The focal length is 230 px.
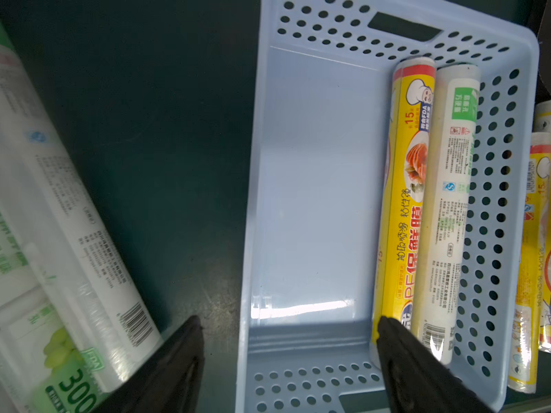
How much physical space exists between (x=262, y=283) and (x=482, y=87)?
309 mm

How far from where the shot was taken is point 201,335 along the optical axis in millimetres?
100

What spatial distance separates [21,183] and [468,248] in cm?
39.5

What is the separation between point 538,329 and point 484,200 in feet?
0.620

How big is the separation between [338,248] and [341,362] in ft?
0.380

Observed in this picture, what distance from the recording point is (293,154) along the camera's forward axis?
24.2 centimetres

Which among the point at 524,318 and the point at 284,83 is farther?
the point at 524,318

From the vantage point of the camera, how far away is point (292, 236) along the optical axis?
248mm

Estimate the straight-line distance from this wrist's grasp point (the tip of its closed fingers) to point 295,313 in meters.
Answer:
0.171

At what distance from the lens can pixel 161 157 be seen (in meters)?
0.226

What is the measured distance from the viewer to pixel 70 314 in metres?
0.183

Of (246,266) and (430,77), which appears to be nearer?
(246,266)

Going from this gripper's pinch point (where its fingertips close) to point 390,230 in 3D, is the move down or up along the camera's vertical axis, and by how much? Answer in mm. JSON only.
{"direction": "up", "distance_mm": 26}

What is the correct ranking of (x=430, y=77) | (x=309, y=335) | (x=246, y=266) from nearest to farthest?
(x=246, y=266), (x=430, y=77), (x=309, y=335)

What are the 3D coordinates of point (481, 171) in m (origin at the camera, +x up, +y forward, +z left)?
(0.034, 0.226, -0.218)

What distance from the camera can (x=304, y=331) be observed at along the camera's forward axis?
25.8 centimetres

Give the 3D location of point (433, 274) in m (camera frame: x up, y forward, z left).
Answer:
(-0.067, 0.231, -0.167)

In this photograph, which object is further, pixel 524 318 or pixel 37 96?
pixel 524 318

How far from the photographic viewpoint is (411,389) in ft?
0.230

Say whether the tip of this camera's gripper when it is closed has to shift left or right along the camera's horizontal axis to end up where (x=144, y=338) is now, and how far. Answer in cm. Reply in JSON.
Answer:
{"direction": "left", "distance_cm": 11.4}

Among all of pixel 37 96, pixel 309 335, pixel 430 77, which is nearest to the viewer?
pixel 37 96

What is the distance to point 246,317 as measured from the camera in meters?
0.163

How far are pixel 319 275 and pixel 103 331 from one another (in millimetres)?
191

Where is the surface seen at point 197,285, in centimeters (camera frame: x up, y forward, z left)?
(-7.4, 24.0, 7.6)

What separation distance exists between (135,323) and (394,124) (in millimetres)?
293

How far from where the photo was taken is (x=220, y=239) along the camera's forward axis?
0.239 metres

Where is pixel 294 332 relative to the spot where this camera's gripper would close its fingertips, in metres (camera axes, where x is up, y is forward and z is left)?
(-0.082, 0.161, -0.014)
